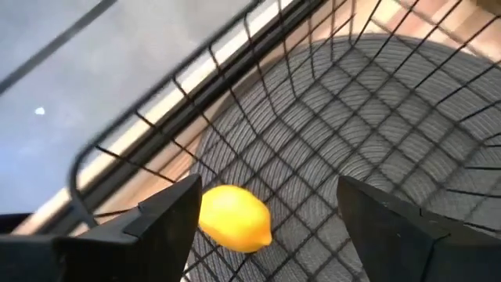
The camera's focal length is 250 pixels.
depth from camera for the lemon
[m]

0.202

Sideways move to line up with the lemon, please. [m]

0.025 left

